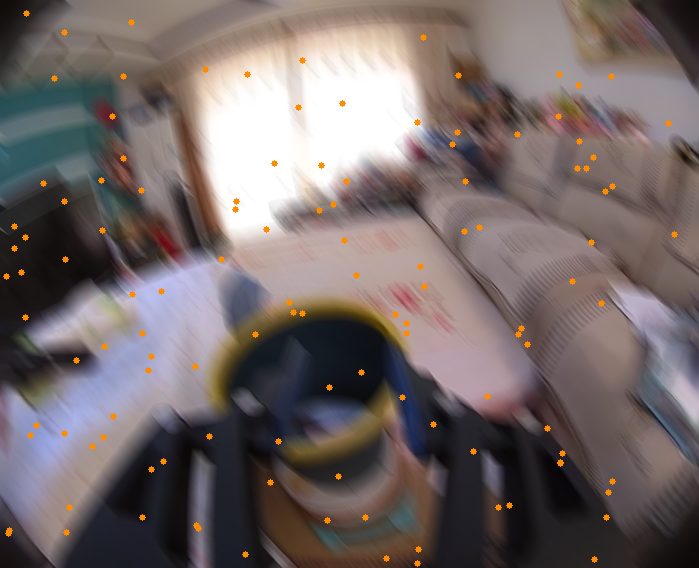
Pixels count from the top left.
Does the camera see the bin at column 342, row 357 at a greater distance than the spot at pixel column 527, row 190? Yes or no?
no

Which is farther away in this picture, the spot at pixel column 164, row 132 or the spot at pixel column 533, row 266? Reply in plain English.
Probably the spot at pixel column 164, row 132.

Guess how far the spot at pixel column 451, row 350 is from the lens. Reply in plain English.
Roughly 86.1cm.

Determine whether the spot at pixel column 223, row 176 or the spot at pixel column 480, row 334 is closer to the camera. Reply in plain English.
The spot at pixel column 480, row 334 is the nearer one.

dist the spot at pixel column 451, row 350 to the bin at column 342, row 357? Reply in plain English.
Approximately 60.9cm.

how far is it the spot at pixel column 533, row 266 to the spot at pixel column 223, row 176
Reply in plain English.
Looks like 284.1cm.

